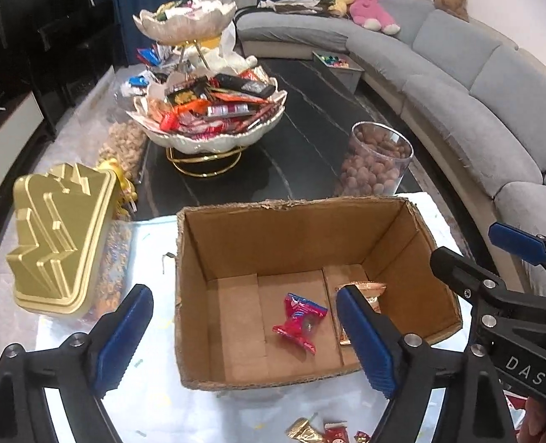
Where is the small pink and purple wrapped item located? The small pink and purple wrapped item is in the open cardboard box.
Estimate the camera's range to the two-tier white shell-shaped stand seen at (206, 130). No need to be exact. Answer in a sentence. Relative to the camera, the two-tier white shell-shaped stand seen at (206, 130) sits at a depth of 38 cm.
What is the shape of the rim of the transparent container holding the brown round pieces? The rim of the transparent container is round.
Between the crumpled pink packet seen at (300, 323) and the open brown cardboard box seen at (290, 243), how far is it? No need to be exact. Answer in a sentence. The estimated distance from the crumpled pink packet seen at (300, 323) to the open brown cardboard box seen at (290, 243) is 10 cm.
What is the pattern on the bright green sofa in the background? The sofa in the background is grey rather than bright green, and its upholstery appears plain.
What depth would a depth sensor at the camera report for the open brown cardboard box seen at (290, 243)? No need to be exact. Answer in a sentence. The depth of the open brown cardboard box seen at (290, 243) is 28 cm.
